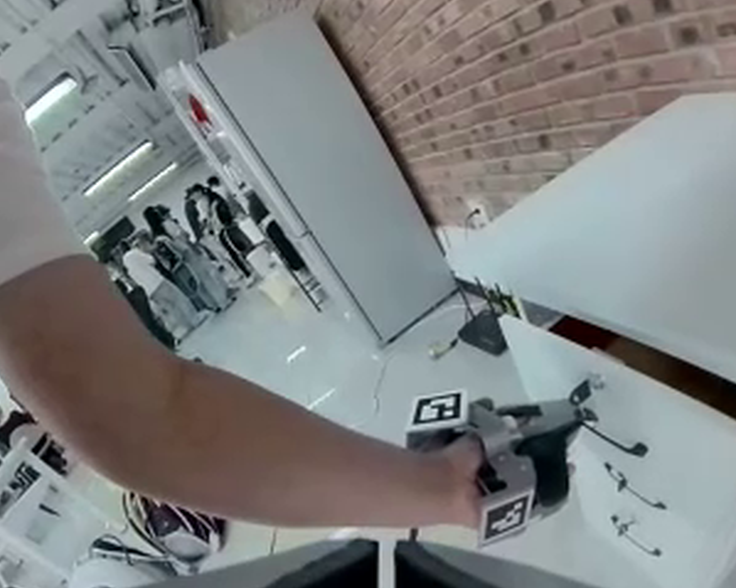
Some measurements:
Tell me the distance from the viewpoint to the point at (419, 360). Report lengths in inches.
62.7 in
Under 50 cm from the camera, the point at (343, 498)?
yep
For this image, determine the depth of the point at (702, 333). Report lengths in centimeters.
18.0 cm
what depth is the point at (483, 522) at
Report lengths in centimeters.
26.9 cm
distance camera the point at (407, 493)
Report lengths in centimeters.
26.5 cm
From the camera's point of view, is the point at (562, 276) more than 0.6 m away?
nope
